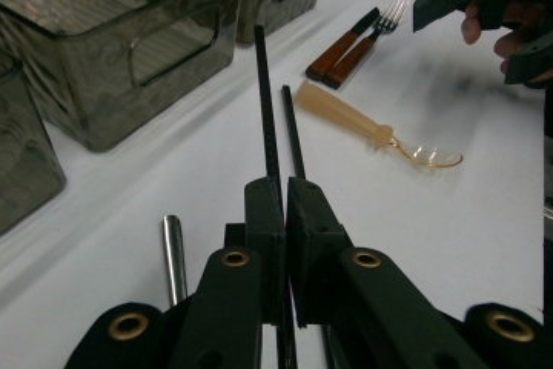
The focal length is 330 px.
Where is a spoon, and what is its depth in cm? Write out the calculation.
Location: (314, 99)
Opposite edges: (296, 92), (450, 165)
Size in the image = sqrt((450 - 296)^2 + (165 - 92)^2) = 170 px
True size ≈ 13.0 cm
Distance from the camera = focal length * true size / size in the image = 330 * 13.0 / 170 = 25.2 cm
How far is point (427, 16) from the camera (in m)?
0.277
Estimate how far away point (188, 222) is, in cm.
18.9
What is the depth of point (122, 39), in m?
0.170
